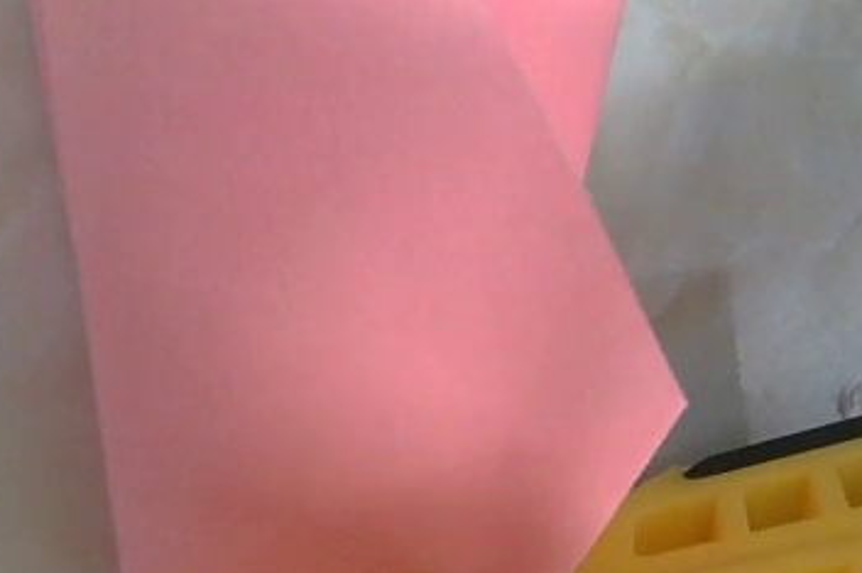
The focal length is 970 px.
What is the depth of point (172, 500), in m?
0.080
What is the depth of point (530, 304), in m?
0.086
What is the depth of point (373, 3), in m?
0.077
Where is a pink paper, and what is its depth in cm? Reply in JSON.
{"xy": [329, 3], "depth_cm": 7.5}
